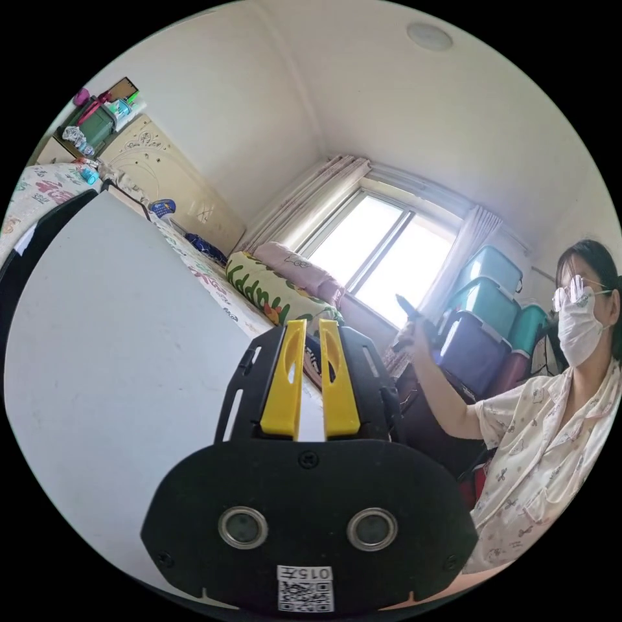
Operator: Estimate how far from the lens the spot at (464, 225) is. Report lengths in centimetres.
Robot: 182.1 cm
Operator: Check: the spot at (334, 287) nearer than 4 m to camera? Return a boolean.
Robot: True
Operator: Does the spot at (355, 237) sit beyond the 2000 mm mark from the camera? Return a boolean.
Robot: True
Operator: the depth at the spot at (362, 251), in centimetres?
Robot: 267.9 cm
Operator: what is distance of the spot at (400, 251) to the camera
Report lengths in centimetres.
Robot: 247.5 cm
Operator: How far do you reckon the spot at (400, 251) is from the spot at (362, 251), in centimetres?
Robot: 59.6 cm
